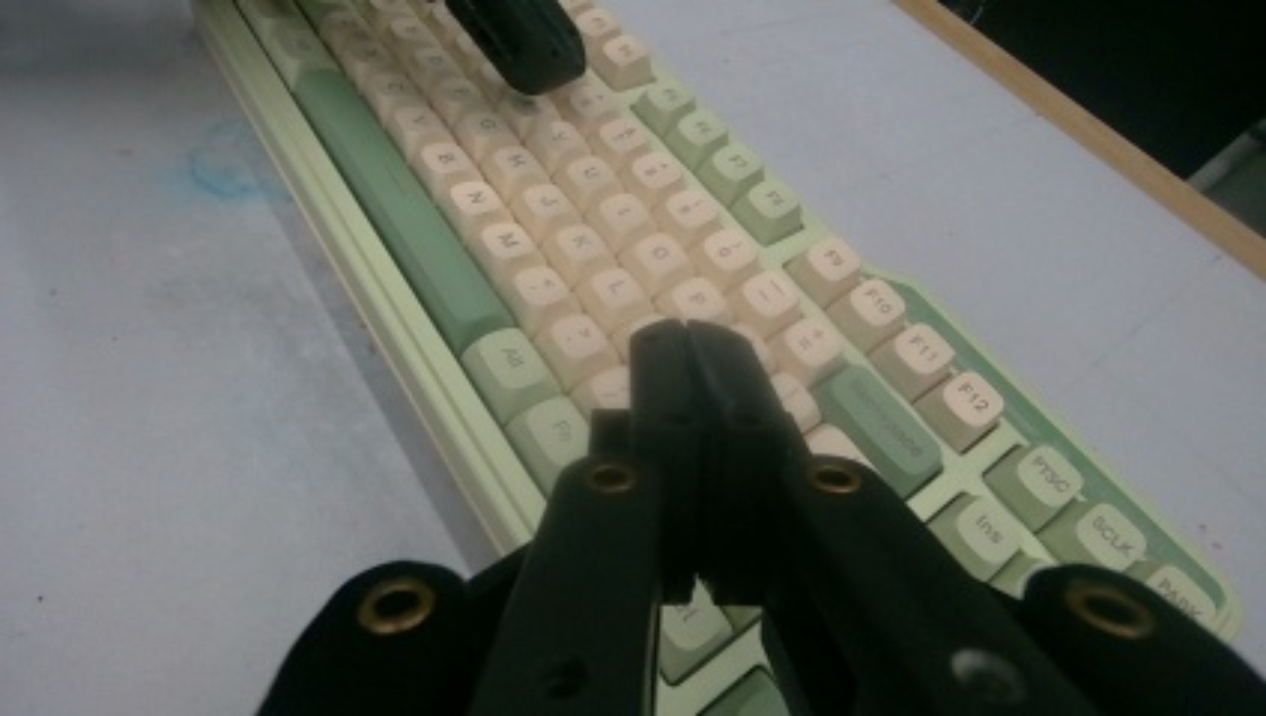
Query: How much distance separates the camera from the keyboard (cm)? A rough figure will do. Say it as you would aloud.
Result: nineteen centimetres
